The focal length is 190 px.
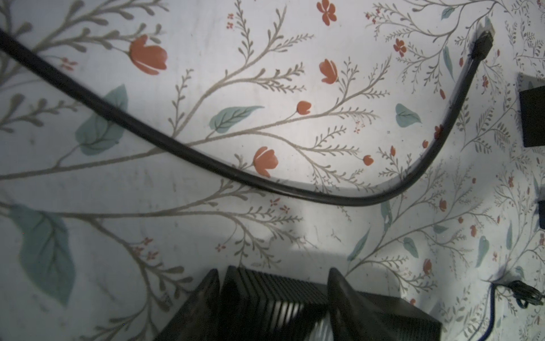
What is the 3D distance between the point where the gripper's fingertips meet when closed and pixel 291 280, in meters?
0.024

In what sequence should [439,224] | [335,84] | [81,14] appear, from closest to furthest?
[81,14], [335,84], [439,224]

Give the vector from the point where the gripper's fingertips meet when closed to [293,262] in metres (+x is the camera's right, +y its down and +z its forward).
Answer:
(0.014, 0.001, 0.022)

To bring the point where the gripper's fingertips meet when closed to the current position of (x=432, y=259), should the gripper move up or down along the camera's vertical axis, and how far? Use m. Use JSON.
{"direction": "down", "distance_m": 0.021}

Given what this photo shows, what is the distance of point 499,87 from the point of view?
22.3 centimetres

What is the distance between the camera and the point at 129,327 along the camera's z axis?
0.084 metres

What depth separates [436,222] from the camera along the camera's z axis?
169 mm

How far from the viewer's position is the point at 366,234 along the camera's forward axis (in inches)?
5.45

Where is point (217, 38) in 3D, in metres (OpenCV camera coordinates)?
(-0.030, -0.067, 0.103)

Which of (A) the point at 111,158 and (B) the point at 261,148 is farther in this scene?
(B) the point at 261,148

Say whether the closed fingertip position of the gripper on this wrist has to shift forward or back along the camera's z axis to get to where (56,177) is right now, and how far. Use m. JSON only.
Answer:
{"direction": "back", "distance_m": 0.017}

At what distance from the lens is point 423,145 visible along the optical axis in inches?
6.56

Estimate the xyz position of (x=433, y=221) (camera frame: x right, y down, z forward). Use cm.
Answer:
(14.2, 4.2, 16.8)

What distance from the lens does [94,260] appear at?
0.081 metres

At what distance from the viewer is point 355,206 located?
0.424ft

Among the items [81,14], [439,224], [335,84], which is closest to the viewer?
[81,14]

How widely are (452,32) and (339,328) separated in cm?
26.7

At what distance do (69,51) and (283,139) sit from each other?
103 millimetres

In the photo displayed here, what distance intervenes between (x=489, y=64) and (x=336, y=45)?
0.220m

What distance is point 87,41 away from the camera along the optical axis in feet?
0.271

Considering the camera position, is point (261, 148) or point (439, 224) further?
point (439, 224)

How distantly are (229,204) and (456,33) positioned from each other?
271 mm

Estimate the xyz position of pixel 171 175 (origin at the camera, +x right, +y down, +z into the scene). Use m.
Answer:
(-0.049, 0.002, 0.093)

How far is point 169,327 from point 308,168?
0.096 meters

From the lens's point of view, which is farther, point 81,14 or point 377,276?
point 377,276

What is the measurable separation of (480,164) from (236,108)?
0.259m

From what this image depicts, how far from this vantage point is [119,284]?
84 millimetres
